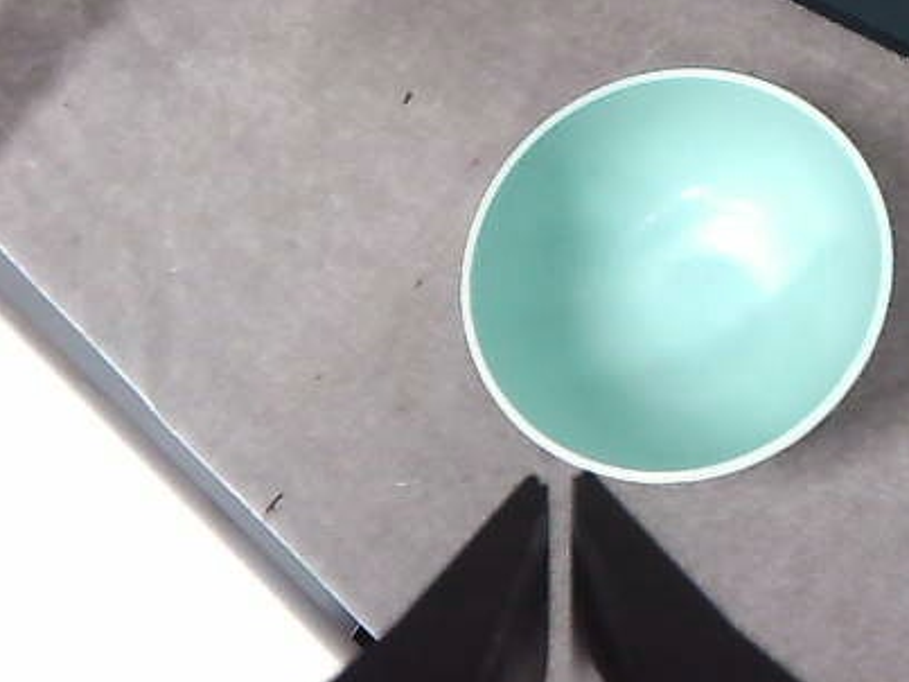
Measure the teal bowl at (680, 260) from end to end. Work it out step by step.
True size ≈ 12.1 cm
Endpoints: (463, 276), (889, 276)
Size in the image = 889 - 463 = 426 px
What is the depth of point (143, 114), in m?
0.44
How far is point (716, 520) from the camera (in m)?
0.31
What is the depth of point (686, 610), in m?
0.09
